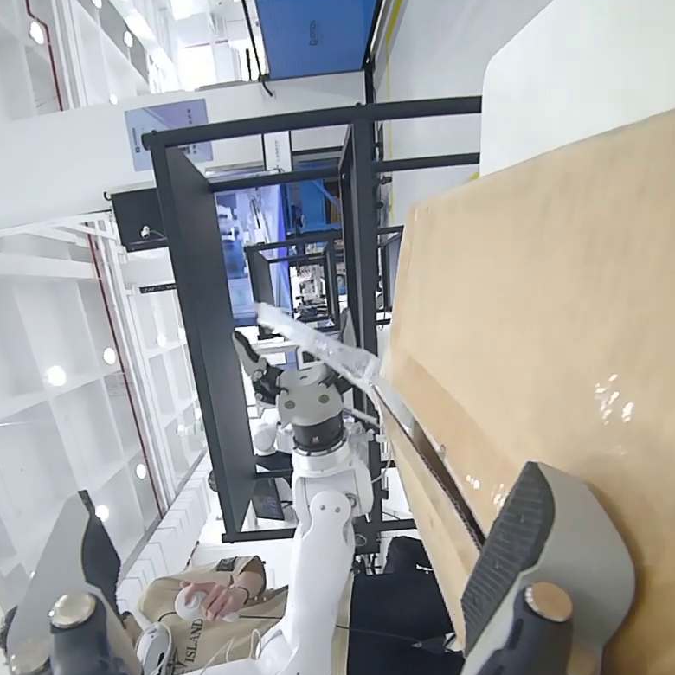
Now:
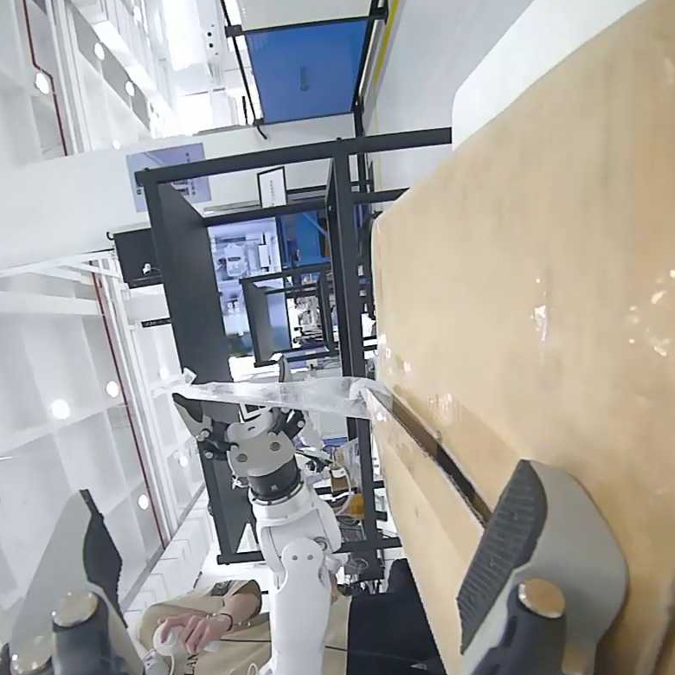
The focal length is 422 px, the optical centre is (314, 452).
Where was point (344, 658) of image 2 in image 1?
[346, 636]
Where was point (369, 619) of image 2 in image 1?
[371, 598]
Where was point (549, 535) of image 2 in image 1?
moved
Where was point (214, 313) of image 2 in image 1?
[219, 281]
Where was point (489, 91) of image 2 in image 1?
[531, 58]
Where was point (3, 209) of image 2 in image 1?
out of view
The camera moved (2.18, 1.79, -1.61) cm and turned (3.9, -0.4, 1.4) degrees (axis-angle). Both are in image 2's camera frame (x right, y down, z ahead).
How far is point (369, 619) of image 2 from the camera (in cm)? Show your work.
Match in image 1: (371, 598)
Lens distortion: small
Without the rotation = (371, 598) rotated by (-3.9, 0.4, -1.4) degrees = (380, 630)
Shift in x = 380 − 369 = 11 px
Pixels from centre = 380 − 314 = 66 px
Depth = (focal length × move right − pixels from centre × move ahead) / shift = (422 × 2.18 − 66 × (-1.61)) / 11 = (919.96 − (-106.26)) / 11 = 1026.22 / 11 = 93.3 cm
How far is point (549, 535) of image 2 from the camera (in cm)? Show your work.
Match in image 1: it moved, so can't triangulate
Depth ≈ 8.0 cm
